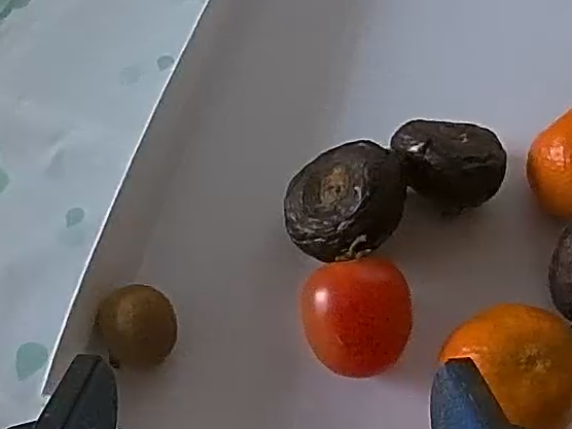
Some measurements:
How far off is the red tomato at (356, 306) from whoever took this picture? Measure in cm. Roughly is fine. Around 17 cm.
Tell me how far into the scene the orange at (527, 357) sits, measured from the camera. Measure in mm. About 150 mm from the camera.
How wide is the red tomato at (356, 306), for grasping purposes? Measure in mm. Maybe 30 mm.
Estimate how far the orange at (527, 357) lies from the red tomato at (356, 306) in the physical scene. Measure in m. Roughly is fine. About 0.05 m apart.
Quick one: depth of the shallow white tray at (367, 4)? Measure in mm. Around 277 mm.
